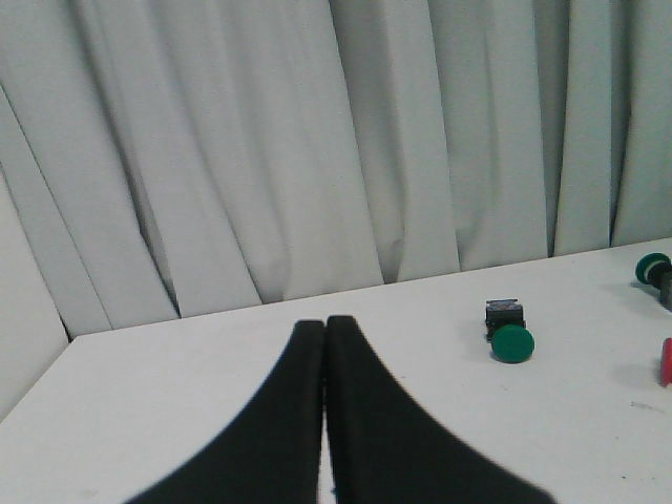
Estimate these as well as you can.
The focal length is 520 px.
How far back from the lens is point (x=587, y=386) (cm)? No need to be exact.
45 centimeters.
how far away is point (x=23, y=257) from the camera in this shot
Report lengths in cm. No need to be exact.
63 centimeters.
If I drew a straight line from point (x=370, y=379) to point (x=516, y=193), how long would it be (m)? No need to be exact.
0.63 meters.
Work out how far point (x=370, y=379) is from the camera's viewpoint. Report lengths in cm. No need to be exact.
8 centimeters.
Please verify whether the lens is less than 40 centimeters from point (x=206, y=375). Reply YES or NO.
NO.
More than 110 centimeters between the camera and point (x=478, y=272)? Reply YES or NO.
NO.
